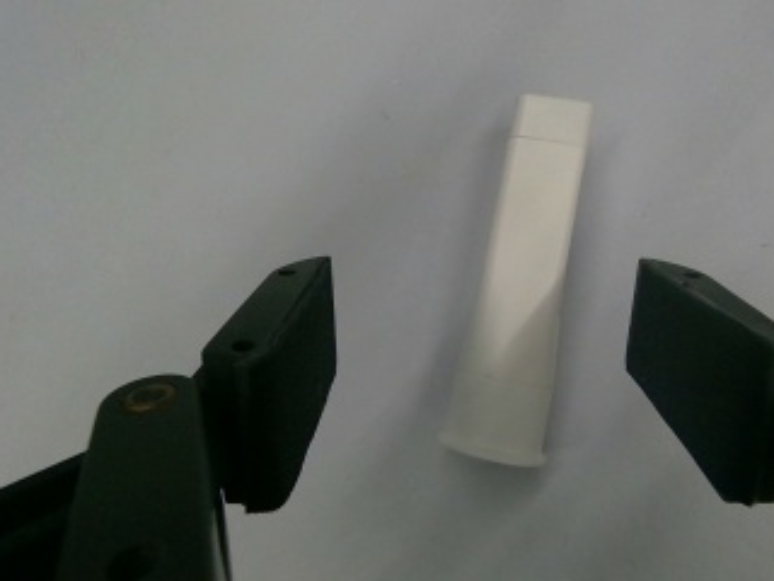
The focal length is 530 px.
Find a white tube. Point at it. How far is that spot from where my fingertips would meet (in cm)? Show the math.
Where the fingertips would meet: pixel (496, 300), depth ≈ 11.2 cm
White tube: pixel (504, 381), depth ≈ 12.1 cm
Ahead = object depth - fingertip depth = 12.1 - 11.2 = 0.9 cm
Right of the fingertips ≈ 0.3 cm
Down from the fingertips ≈ 1.9 cm
Total distance = sqrt(ahead^2 + right^2 + down^2) = sqrt(0.9^2 + 0.3^2 + 1.9^2) = 2.1 cm
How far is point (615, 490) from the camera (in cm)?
13.9
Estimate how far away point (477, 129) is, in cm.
15.3
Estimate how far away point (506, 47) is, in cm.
15.4
